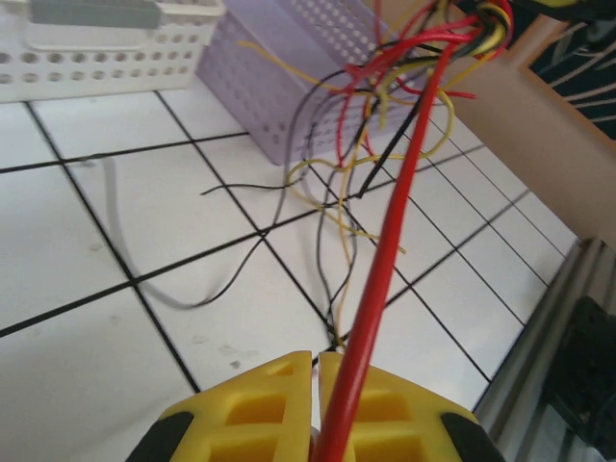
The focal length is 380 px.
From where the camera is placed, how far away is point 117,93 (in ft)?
1.01

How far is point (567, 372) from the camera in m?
0.35

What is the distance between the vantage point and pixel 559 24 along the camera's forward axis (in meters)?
0.57

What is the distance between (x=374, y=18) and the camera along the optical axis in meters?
0.48

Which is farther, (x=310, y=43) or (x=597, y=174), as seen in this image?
(x=597, y=174)

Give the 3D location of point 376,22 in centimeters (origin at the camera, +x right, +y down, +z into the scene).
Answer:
(9.0, -26.7, 48.0)

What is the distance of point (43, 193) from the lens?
0.23m

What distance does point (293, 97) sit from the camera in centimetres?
30.0

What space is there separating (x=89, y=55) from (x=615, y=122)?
68.1 cm

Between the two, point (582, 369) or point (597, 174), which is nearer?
point (582, 369)

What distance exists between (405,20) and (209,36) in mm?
535

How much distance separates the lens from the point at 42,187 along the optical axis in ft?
0.77

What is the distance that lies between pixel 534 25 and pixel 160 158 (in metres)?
0.62

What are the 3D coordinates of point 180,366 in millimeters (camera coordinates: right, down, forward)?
(-69, 73, 208)

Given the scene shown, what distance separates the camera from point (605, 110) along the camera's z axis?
563mm

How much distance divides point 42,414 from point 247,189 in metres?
0.20

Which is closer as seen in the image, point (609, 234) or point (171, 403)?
point (171, 403)

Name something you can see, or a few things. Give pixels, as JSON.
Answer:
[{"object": "red cable", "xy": [395, 231]}, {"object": "knot", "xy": [466, 33]}]
